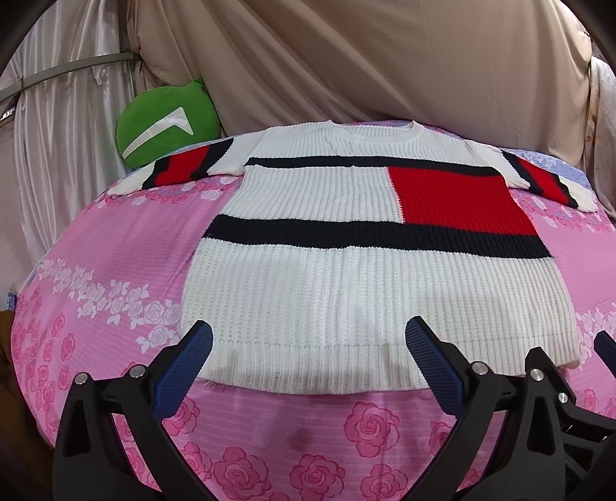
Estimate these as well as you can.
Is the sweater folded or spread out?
Spread out flat
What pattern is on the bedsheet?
Roses and other flowers
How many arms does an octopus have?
Eight arms
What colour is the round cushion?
The round cushion is green.
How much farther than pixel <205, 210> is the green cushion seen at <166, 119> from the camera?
about 219 mm
